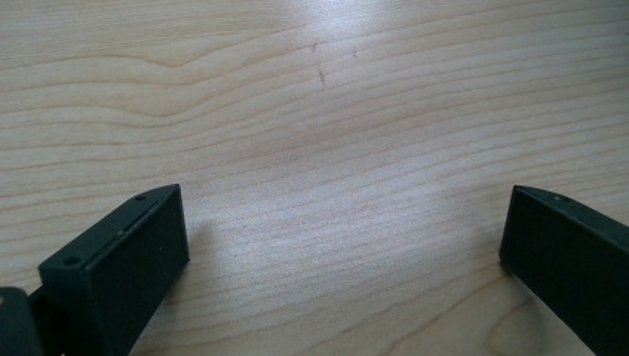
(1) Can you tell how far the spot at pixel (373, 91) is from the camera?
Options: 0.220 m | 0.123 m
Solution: 0.123 m
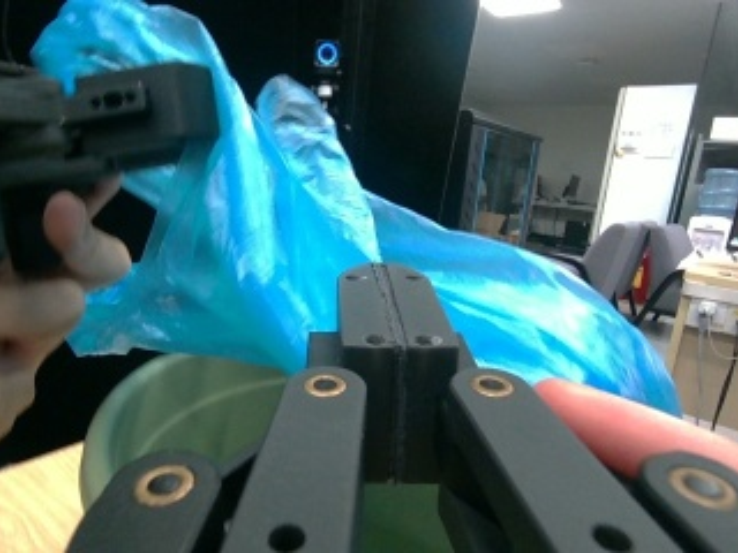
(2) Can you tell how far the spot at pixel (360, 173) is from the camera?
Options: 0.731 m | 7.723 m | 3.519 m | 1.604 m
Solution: 1.604 m
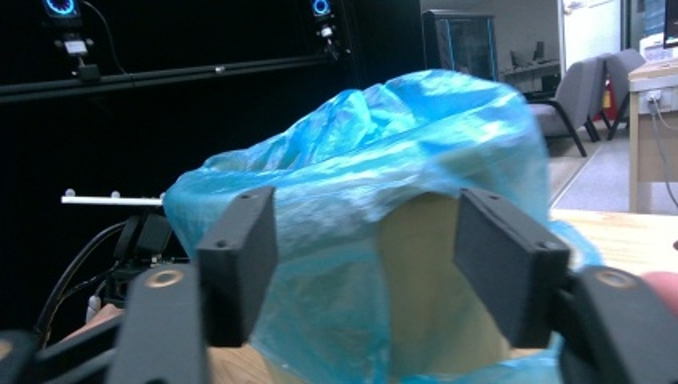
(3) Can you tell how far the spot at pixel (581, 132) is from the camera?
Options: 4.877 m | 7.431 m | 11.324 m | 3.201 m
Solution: 3.201 m
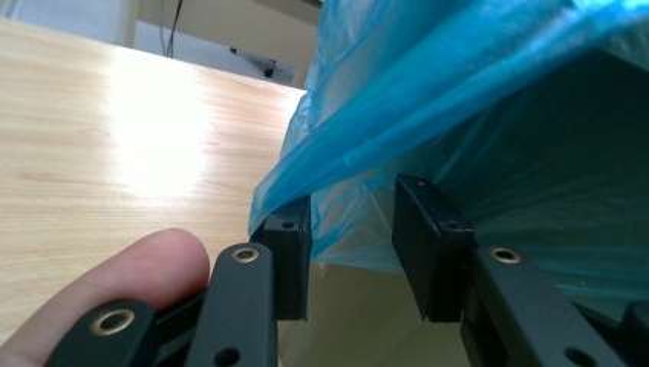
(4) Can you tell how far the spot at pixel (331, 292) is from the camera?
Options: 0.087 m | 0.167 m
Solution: 0.167 m
